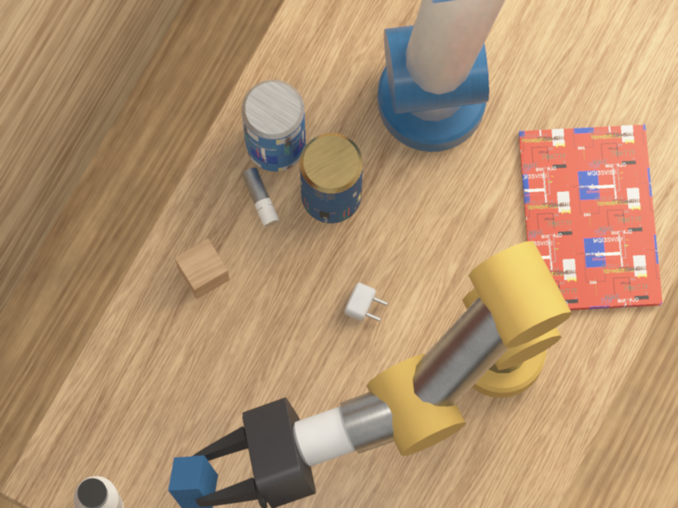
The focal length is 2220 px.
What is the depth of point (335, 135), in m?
2.322
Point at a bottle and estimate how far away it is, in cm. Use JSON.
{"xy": [97, 494], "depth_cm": 224.0}
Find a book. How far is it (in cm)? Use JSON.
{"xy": [592, 214], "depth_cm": 241.6}
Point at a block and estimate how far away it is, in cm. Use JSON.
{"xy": [191, 480], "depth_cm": 221.6}
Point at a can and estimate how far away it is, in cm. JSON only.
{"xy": [331, 178], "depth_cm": 230.9}
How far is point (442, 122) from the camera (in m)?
2.417
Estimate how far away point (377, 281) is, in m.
2.405
